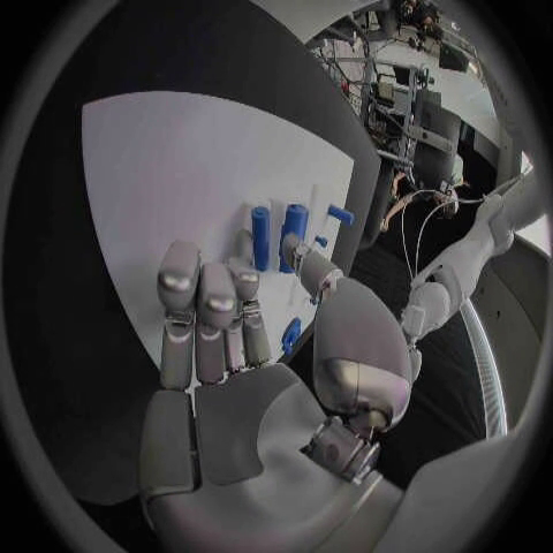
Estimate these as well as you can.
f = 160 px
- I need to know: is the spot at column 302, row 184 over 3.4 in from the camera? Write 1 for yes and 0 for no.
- 1
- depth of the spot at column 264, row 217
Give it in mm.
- approximately 119 mm
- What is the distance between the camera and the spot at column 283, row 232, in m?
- approximately 0.15 m
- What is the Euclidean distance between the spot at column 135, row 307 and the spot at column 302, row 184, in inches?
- approximately 8 in
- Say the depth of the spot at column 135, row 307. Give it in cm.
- approximately 9 cm
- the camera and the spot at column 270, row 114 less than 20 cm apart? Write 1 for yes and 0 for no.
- 1
